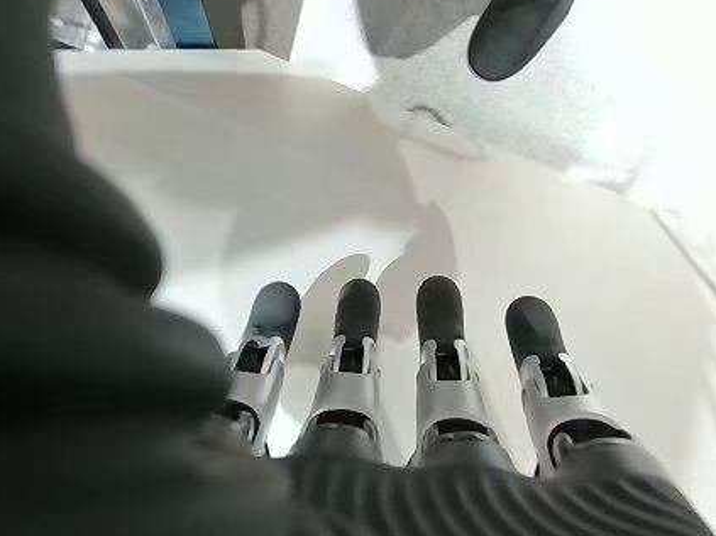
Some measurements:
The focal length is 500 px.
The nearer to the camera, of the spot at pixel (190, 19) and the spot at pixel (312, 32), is the spot at pixel (190, 19).
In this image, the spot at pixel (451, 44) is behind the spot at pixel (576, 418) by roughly 43.0 centimeters.
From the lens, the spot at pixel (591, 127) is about 50.9 centimeters away.
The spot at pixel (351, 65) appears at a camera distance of 55.1 centimeters.
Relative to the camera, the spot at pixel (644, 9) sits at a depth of 47.3 centimeters.
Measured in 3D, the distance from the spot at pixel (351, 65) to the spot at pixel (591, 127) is 25.2 centimeters.
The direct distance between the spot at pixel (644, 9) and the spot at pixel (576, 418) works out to 51.1 centimeters.
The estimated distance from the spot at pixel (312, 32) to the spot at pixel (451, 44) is 14.6 centimeters.
